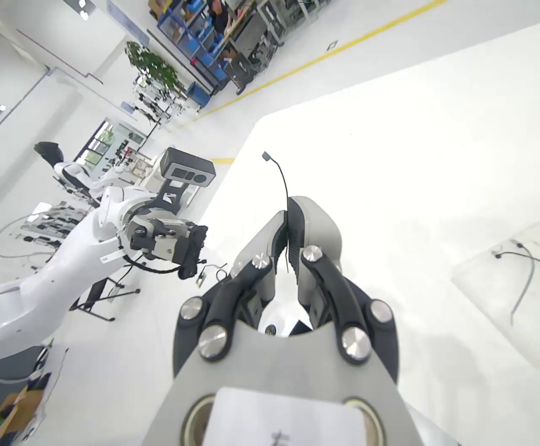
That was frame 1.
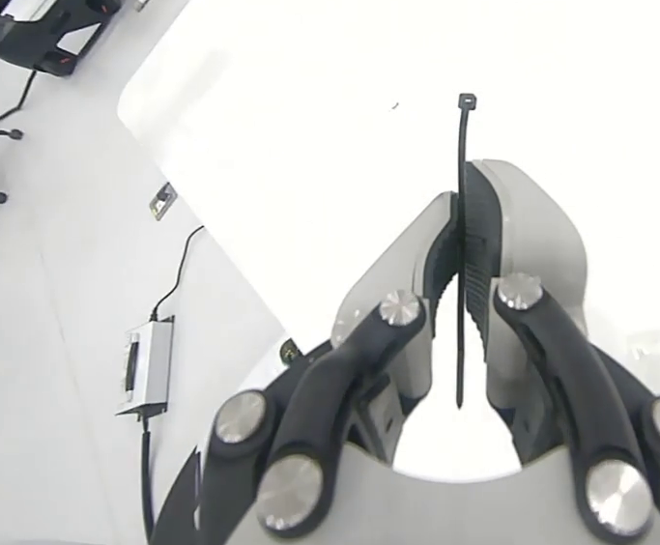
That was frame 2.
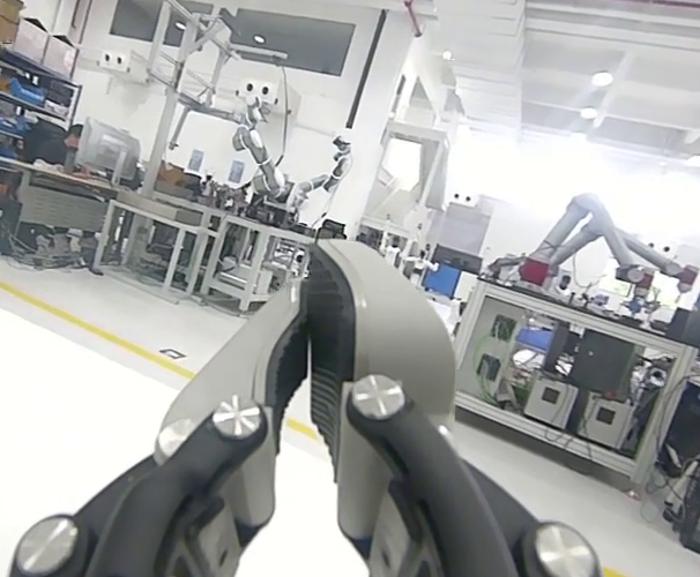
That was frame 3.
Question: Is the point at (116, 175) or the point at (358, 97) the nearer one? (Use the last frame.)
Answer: the point at (116, 175)

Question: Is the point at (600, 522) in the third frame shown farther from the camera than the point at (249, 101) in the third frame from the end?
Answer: no

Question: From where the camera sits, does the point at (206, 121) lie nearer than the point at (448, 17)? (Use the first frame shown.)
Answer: no

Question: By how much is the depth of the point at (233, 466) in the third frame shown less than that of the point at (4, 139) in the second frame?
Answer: 302 centimetres

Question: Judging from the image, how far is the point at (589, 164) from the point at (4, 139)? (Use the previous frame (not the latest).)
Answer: 356 centimetres

